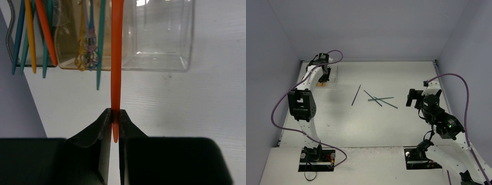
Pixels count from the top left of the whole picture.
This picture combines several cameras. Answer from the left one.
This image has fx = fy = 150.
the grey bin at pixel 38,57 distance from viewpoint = 21.0 centimeters
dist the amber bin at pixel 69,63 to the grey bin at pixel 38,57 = 4.5 centimeters
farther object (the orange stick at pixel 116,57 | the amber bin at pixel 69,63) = the amber bin
